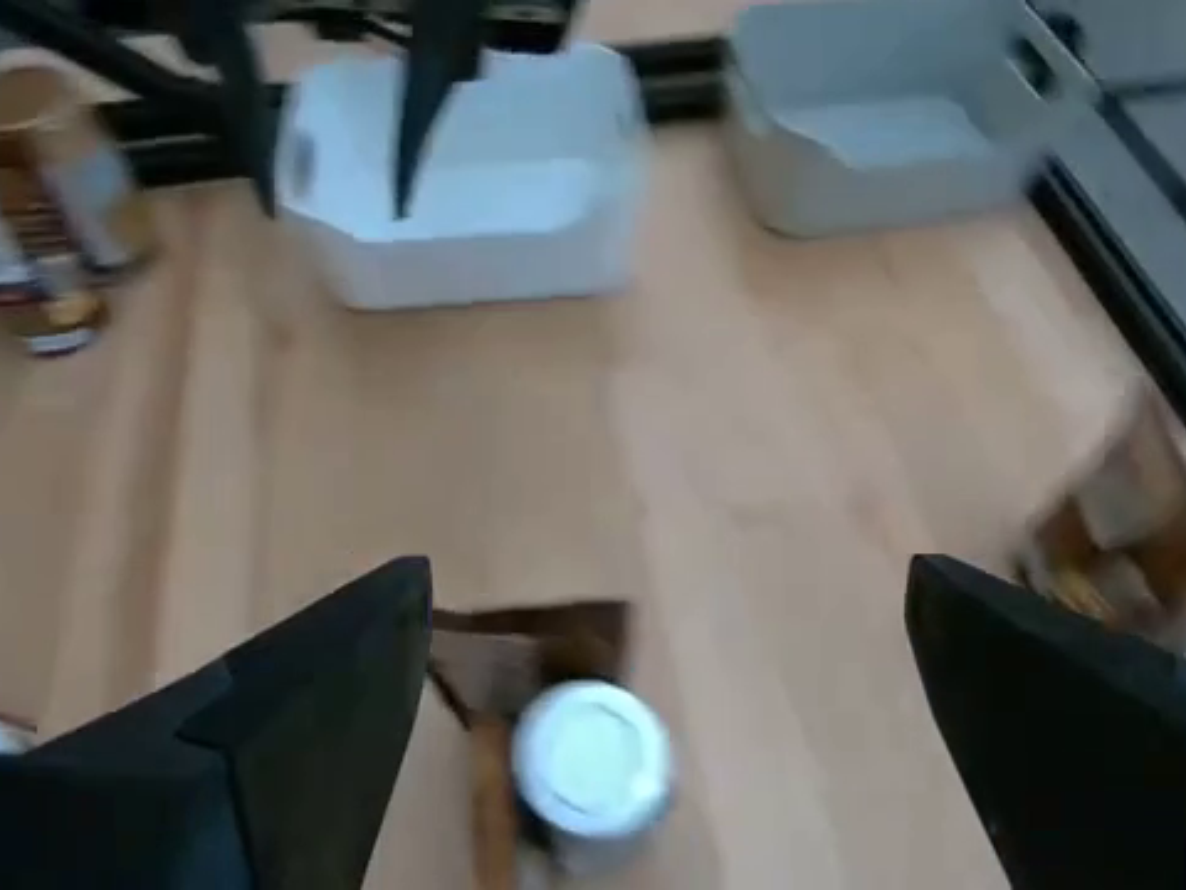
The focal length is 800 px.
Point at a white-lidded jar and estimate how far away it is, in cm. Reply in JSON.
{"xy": [594, 750], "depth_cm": 24.0}
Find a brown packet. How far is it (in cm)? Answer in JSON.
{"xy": [510, 651], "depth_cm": 25.3}
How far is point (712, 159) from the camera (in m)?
0.552
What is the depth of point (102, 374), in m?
0.453
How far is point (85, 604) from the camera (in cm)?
37.9
